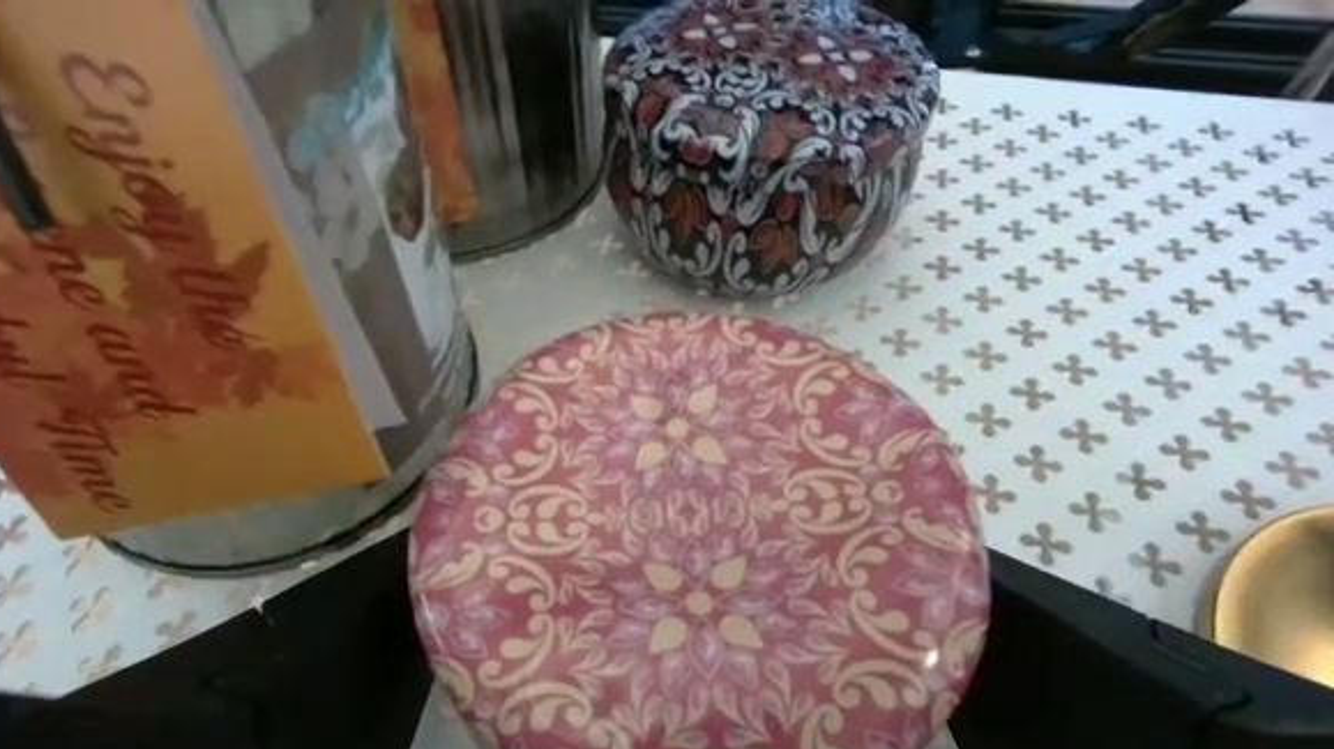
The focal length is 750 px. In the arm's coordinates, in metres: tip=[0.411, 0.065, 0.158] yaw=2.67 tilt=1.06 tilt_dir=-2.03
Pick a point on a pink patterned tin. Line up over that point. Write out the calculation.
Pink patterned tin: pixel (701, 568)
Where the gripper would land: (672, 552)
Error right in the image ≈ 0.001 m
Error up in the image ≈ -0.020 m
Image right, in the arm's axes = (cos(yaw), sin(yaw)) = (cos(2.67), sin(2.67)) = (-0.891, 0.454)
Image up, in the arm's axes = (-sin(yaw), cos(yaw)) = (-0.454, -0.891)
Move = error right × image right + error up × image up = 0.001 × (-0.891, 0.454) + (-0.020) × (-0.454, -0.891) = (0.008, 0.018) m
Goal = tip + move = (0.411, 0.065) + (0.008, 0.018) = (0.419, 0.083) m
Distance to move = √(0.008² + 0.018²) = 0.01970 m
Lined up already (within 0.02 m)? 0.01970 < 0.02, so yes
